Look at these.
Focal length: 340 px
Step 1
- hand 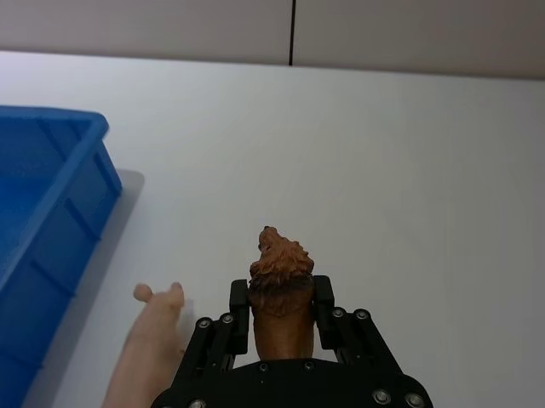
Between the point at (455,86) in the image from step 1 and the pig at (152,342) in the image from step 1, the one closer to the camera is the pig at (152,342) in the image from step 1.
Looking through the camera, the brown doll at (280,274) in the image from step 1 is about 15 cm away.
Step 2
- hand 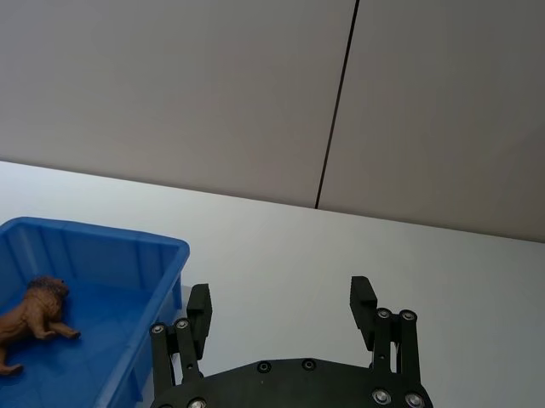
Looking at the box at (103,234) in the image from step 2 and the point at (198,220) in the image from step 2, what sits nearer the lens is the box at (103,234) in the image from step 2.
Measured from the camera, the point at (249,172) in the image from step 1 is 32 cm away.
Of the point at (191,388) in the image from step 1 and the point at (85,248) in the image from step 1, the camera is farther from the point at (85,248) in the image from step 1.
